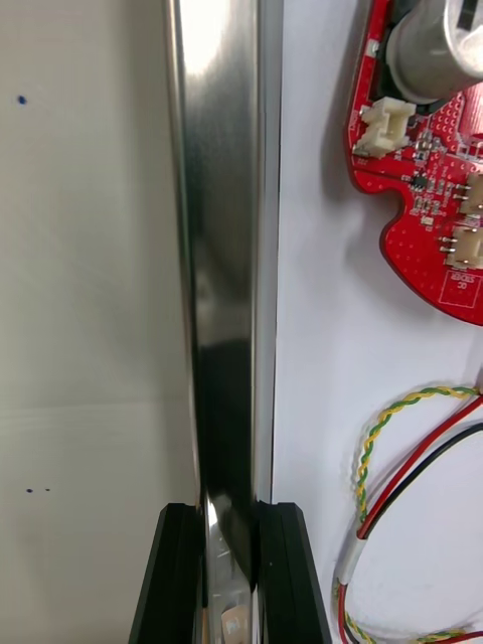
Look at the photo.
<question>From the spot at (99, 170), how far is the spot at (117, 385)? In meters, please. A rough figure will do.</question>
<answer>~0.06 m</answer>
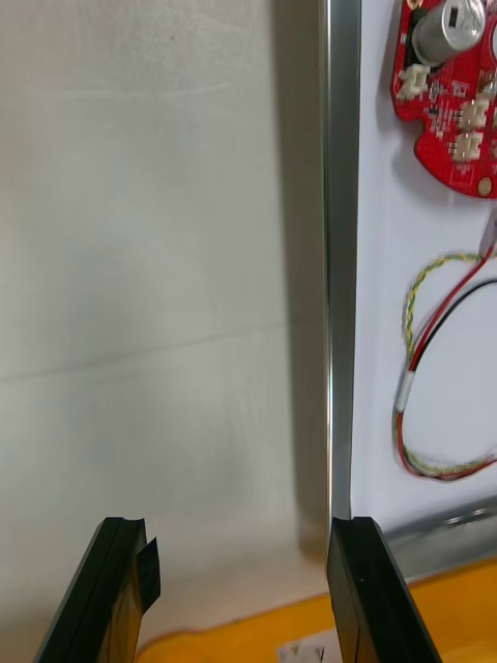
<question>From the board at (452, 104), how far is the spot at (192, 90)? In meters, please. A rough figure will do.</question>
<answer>~0.09 m</answer>
